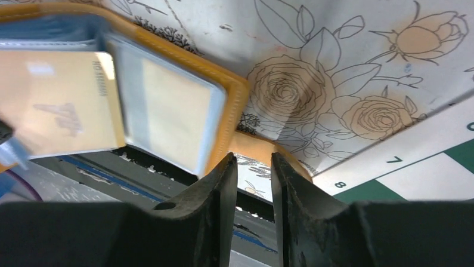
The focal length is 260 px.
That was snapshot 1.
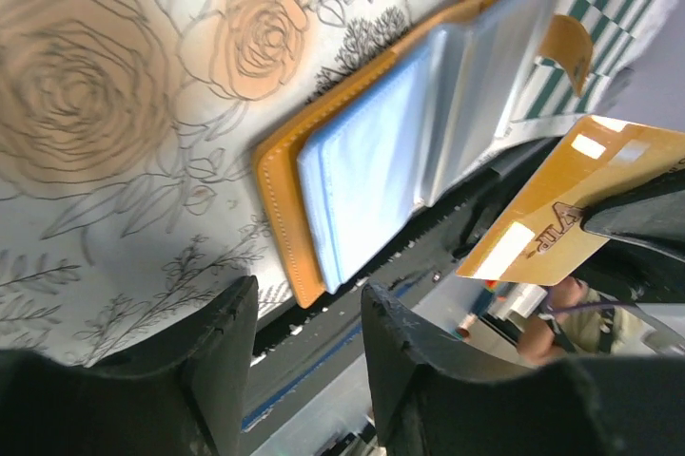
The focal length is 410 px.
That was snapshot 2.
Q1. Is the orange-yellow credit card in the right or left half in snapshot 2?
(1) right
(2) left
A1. (1)

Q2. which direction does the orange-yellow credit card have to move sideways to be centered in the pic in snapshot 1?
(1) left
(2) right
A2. (2)

